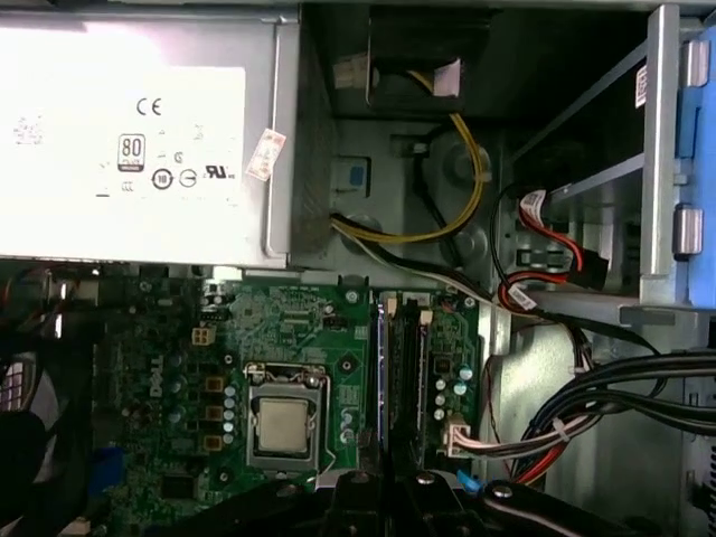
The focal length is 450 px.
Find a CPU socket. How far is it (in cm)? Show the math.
Pixel: (289, 394)
Endpoints: (247, 418), (324, 418)
Span in pixels = 324 - 247 = 77 px
Real span ≈ 4.7 cm
Depth = focal length × real span / span in pixels = 450 × 4.7 / 77 = 27.5 cm
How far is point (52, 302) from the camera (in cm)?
23.7
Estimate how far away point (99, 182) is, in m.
0.138
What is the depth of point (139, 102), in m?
0.138
